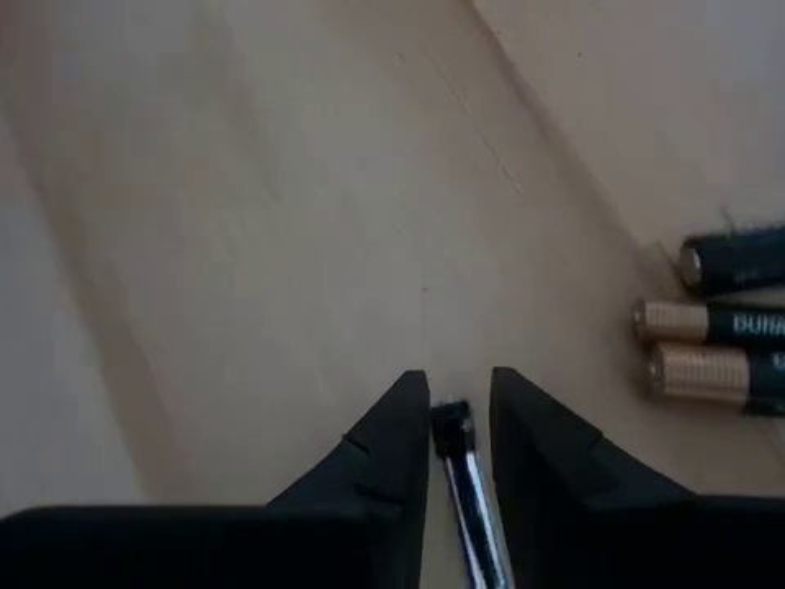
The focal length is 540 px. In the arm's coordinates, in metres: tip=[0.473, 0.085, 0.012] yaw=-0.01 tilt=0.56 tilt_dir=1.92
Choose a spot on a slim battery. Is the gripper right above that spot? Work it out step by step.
Slim battery: at (462, 475)
Where the gripper would land: (458, 388)
Gap right in the image ≈ 0.000 m
Gap up in the image ≈ -0.019 m
Image right, in the arm's axes = (cos(yaw), sin(yaw)) = (cos(-0.01), sin(-0.01)) = (1.000, -0.010)
Image up, in the arm's axes = (-sin(yaw), cos(yaw)) = (0.010, 1.000)
Move = gap right × image right + gap up × image up = 0.000 × (1.000, -0.010) + (-0.019) × (0.010, 1.000) = (0.000, -0.019) m
New position = tip + move = (0.473, 0.085) + (0.000, -0.019) = (0.473, 0.066) m
Length of the move = √(0.000² + (-0.019)²) = 0.019 m
Lined up (within 0.02 m)? 0.019 < 0.02, so yes
